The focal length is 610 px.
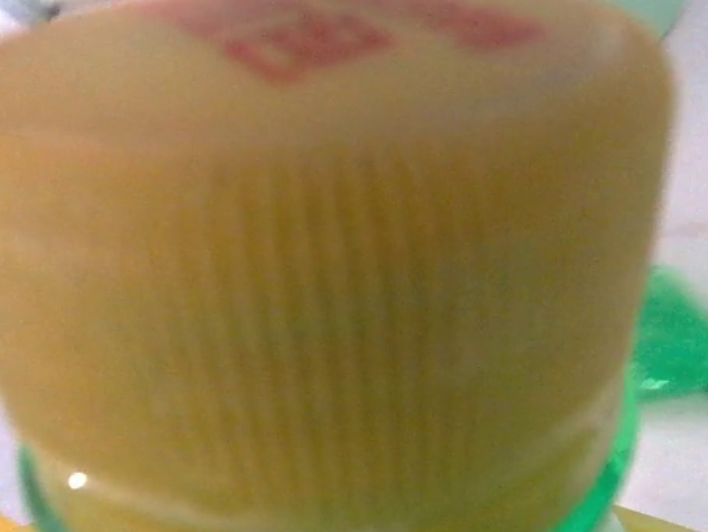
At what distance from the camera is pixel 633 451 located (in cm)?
25.5

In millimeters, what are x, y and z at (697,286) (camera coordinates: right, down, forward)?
(152, 9, 269)

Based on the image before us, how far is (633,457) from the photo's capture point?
255 mm

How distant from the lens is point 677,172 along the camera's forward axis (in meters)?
0.291

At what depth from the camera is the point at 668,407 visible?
257 millimetres

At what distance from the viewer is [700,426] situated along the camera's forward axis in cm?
24.9

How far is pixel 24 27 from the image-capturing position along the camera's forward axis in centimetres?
73.1

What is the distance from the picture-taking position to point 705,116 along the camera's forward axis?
29.3 cm

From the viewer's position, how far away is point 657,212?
28.9cm

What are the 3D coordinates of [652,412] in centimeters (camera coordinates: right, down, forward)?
(12.9, 6.4, 26.0)

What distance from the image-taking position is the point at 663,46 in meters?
0.316

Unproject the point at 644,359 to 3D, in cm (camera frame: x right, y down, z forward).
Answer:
(10.9, 3.5, 22.6)
